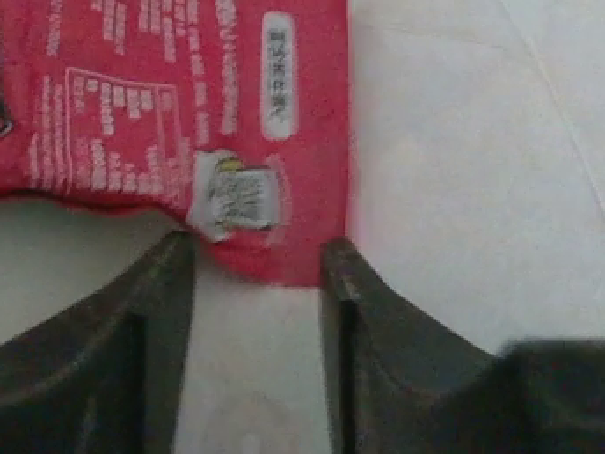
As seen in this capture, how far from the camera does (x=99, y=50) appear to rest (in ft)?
0.416

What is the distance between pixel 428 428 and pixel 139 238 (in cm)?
10.7

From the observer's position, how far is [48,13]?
122 mm

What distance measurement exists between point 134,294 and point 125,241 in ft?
0.144

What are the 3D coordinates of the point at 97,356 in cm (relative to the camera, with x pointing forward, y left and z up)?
(8.2, 2.4, -1.5)

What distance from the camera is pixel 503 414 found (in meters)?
0.043

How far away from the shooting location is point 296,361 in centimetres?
17.1

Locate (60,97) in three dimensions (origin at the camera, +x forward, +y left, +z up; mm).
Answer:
(121, 43, 23)

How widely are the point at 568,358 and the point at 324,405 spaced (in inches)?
5.55

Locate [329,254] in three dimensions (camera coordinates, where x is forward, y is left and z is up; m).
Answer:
(0.137, -0.005, -0.005)

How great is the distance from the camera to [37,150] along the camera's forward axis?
117mm

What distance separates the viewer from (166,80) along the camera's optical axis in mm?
134

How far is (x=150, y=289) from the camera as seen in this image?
111 mm

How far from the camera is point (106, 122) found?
0.412ft

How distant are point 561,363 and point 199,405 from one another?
0.404 feet

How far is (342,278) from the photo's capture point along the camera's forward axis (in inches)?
4.53
